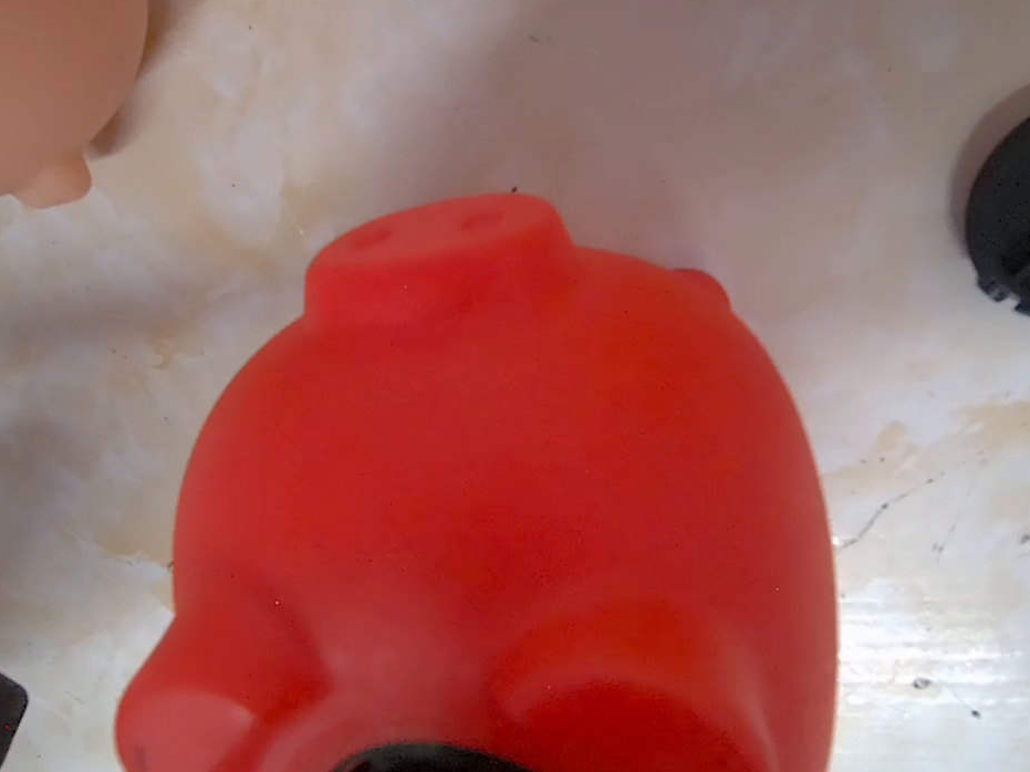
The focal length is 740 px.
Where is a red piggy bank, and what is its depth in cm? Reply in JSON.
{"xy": [500, 542], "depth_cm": 8.3}
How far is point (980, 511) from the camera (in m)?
0.156
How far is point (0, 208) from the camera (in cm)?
21.7
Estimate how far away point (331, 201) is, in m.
0.186
